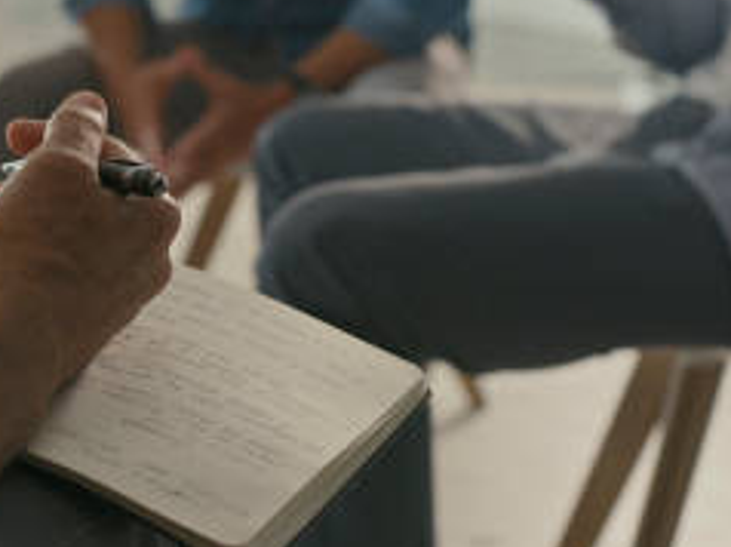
The true width of the black pen at (118, 176) is thirteen millimetres.
The open notebook at (136, 413) is at a depth of one thousand one hundred forty-two millimetres.
